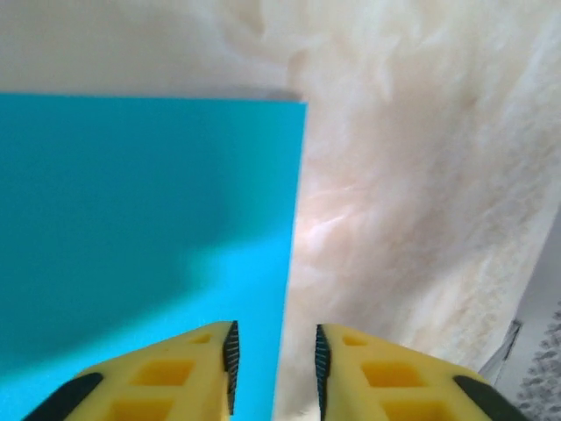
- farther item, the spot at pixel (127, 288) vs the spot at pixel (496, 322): spot at pixel (496, 322)
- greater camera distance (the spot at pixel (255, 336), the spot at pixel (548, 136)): spot at pixel (548, 136)
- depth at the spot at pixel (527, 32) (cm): 20.5
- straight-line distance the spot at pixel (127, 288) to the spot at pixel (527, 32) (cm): 25.7
